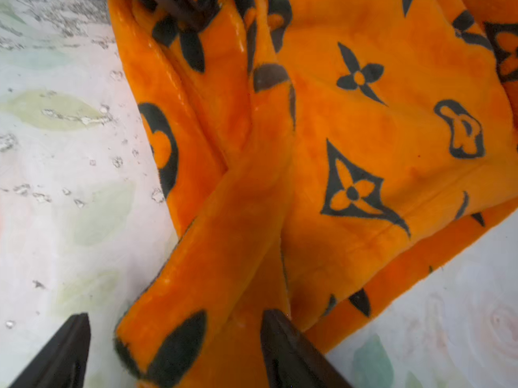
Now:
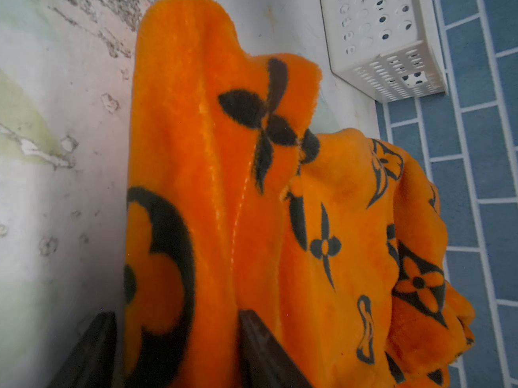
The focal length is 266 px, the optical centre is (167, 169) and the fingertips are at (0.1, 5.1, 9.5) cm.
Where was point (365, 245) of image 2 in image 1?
[425, 52]
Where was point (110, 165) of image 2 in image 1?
[132, 108]
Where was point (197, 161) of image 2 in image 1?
[158, 73]
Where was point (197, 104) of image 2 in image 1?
[147, 44]
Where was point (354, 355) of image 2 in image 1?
[445, 155]
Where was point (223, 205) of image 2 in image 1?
[181, 90]
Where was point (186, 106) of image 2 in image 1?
[141, 49]
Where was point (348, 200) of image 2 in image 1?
[371, 22]
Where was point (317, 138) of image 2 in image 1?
out of view
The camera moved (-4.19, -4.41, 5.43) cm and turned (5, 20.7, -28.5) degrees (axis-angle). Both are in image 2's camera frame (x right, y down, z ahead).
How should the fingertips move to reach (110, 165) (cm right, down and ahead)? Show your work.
Match in image 1: (132, 108)
Lens distortion: small
Without the rotation = (132, 108) rotated by (-5, -20.7, 28.5) degrees = (63, 92)
Parallax in y = 92 - 165 = -73 px
Pixels from centre = 92 - 169 = -77 px
Depth = (focal length · move down - pixels from centre · move ahead) / parallax = (266 · (-4.41) - (-77) · 5.43) / (-73) = (-1173.06 - (-418.11)) / (-73) = -754.95 / (-73) = 10.3 cm
Right of the camera = (x - centre x) · depth / focal length = (110 - 167) · 10.3 / 266 = -2.2 cm
Down from the camera = (y - centre y) · depth / focal length = (165 - 169) · 10.3 / 266 = -0.2 cm
From the fingertips = (right, down, depth) - fingertips = (-2.2, -0.2, 10.3) - (0.1, 5.1, 9.5) = (-2.3, -5.3, 0.8) cm
Between the fingers? no
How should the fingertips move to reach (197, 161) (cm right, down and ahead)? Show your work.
Match in image 1: (158, 73)
Lens distortion: small
Without the rotation = (158, 73) rotated by (-5, -20.7, 28.5) degrees = (106, 78)
Parallax in x = 106 - 197 = -91 px
Pixels from centre = 106 - 167 = -61 px
Depth = (focal length · move right - pixels from centre · move ahead) / parallax = (266 · (-4.19) - (-61) · 5.43) / (-91) = (-1114.54 - (-331.23)) / (-91) = -783.31 / (-91) = 8.6 cm
Right of the camera = (x - centre x) · depth / focal length = (197 - 167) · 8.6 / 266 = 1.0 cm
Down from the camera = (y - centre y) · depth / focal length = (161 - 169) · 8.6 / 266 = -0.3 cm
From the fingertips = (right, down, depth) - fingertips = (1.0, -0.3, 8.6) - (0.1, 5.1, 9.5) = (0.9, -5.4, -0.9) cm
Between the fingers? no
